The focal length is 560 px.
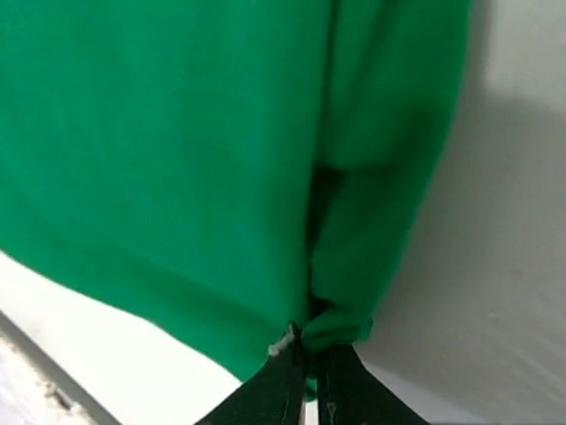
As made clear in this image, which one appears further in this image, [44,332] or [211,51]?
[44,332]

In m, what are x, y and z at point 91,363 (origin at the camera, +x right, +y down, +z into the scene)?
(-0.098, 0.078, 0.286)

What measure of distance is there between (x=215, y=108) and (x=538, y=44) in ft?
0.219

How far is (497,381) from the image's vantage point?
0.117 metres

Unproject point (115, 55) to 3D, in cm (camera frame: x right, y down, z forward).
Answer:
(-4.0, -3.7, 13.8)

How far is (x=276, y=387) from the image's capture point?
97mm

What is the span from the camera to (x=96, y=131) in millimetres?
156

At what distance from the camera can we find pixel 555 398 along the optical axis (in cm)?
10.9

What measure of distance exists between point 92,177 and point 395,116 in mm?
100

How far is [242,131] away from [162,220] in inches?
1.79

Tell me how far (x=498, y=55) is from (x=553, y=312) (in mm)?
49

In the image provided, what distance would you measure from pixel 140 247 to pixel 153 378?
9.7 centimetres

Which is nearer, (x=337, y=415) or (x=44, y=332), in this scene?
(x=337, y=415)

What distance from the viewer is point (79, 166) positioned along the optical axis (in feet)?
0.554

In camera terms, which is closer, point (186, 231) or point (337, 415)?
point (337, 415)

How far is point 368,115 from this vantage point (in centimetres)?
10.6

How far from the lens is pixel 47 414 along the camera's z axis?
1.204 ft

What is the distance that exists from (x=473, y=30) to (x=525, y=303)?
2.05 inches

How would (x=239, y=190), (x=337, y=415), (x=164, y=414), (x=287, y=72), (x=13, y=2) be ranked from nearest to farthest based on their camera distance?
(x=337, y=415) → (x=287, y=72) → (x=239, y=190) → (x=13, y=2) → (x=164, y=414)

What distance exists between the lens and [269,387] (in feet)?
0.319

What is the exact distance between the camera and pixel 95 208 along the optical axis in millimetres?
174

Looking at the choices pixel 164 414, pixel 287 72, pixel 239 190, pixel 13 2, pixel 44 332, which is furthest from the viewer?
pixel 44 332

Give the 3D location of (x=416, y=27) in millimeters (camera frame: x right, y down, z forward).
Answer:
(23, -31, 94)
